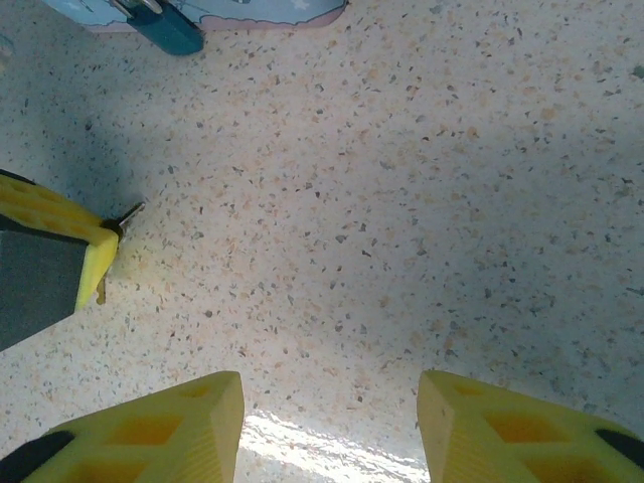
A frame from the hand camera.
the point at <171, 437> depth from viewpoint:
6.3 cm.
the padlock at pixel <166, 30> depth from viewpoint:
17.8 cm.
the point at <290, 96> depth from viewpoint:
17.2 cm.
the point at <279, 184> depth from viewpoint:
16.9 cm.
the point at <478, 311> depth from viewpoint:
13.4 cm.
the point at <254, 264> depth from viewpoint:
17.1 cm.
